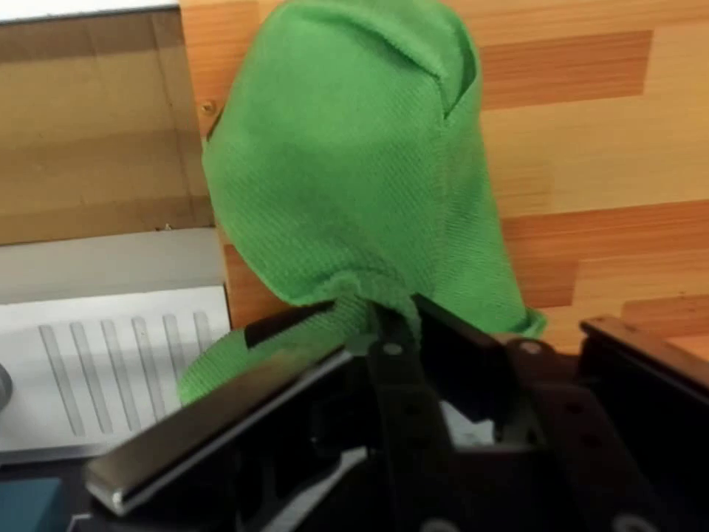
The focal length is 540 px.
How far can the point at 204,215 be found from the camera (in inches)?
16.29

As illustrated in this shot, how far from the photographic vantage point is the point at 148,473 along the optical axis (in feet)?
0.273

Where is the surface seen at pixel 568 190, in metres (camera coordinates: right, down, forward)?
(0.120, -0.043, 0.315)

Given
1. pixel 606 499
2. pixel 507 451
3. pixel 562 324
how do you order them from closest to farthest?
1. pixel 606 499
2. pixel 507 451
3. pixel 562 324

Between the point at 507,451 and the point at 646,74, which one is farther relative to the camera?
the point at 646,74

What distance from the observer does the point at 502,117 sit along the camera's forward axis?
0.953 ft

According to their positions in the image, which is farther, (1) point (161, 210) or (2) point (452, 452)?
(1) point (161, 210)

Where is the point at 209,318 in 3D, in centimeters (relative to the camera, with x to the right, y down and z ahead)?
(-9.7, 3.5, 35.5)

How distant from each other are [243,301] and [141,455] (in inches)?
8.02

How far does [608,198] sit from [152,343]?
298 mm

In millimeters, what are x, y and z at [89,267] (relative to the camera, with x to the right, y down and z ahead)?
(-186, 1, 369)

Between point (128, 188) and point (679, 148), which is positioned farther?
point (128, 188)

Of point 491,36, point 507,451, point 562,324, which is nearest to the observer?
point 507,451

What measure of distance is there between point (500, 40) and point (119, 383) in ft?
1.045

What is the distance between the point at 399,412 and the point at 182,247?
32.8 centimetres

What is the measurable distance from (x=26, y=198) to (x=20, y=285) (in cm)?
7.2

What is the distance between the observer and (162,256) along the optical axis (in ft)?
1.247

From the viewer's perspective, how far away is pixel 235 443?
0.312 feet

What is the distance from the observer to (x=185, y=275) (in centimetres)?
35.8

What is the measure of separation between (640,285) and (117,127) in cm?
35.6

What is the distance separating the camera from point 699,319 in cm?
35.6

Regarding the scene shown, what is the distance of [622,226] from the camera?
0.329 metres

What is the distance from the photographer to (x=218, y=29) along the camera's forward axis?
0.824 ft
